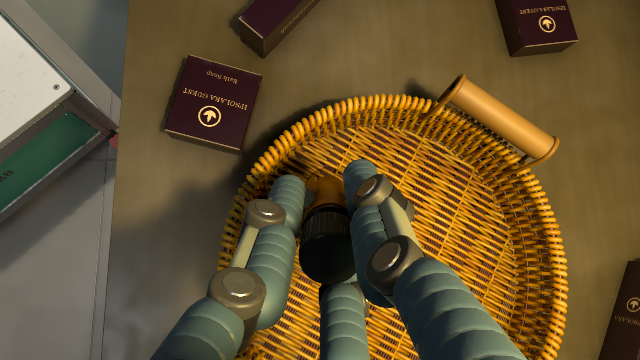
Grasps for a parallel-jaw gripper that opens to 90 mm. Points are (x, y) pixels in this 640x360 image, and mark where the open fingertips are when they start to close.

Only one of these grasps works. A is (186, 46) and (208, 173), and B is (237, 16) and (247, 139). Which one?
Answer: A

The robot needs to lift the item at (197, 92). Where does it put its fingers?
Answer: [[153, 117], [276, 105]]

